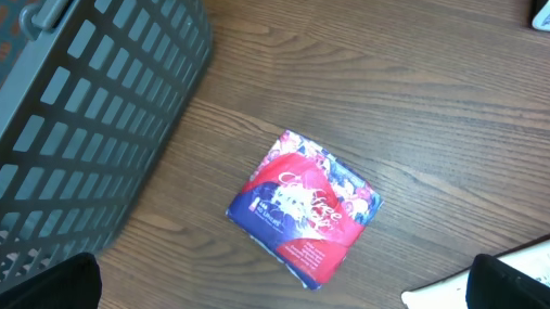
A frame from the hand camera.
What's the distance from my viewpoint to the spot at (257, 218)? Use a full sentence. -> The distance between the lens and the spot at (257, 218) is 38.1 centimetres.
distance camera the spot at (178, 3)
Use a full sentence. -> In camera coordinates, the spot at (178, 3) has a depth of 32.4 centimetres.
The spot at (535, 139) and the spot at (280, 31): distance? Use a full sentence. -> As the crow flies, the spot at (535, 139) to the spot at (280, 31) is 33.4 centimetres.
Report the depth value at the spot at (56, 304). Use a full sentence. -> In this image, the depth of the spot at (56, 304) is roughly 7.8 centimetres.
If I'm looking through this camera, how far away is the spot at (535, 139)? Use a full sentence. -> The distance between the camera and the spot at (535, 139) comes out to 39.9 centimetres.
